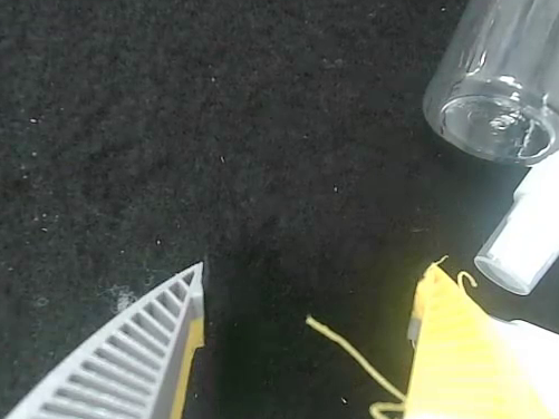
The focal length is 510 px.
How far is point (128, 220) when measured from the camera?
14.3 cm

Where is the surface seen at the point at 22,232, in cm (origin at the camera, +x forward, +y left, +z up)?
(13.8, 7.1, -0.6)

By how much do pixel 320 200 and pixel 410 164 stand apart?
1.19 inches

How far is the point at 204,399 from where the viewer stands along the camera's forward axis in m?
0.14

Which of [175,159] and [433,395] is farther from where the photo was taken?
[175,159]

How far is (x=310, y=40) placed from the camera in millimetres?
159

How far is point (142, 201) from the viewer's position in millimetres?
144

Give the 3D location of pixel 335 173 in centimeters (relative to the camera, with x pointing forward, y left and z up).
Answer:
(15.3, -1.7, 1.1)

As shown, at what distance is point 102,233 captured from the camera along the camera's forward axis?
0.463 ft

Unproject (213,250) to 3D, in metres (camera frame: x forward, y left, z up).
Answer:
(0.145, 0.019, -0.012)

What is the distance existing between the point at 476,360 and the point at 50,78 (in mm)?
133

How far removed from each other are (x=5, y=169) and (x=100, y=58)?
0.138ft

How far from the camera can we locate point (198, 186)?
0.15m

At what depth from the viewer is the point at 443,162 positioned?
158 millimetres

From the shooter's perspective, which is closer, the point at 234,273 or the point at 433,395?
the point at 433,395

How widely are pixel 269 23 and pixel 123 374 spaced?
0.11m

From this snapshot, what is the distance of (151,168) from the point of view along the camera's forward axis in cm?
14.6

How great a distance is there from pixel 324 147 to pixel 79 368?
93 millimetres

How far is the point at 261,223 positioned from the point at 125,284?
4.2cm

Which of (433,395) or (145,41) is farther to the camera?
(145,41)

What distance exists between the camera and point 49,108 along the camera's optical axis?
0.475 ft
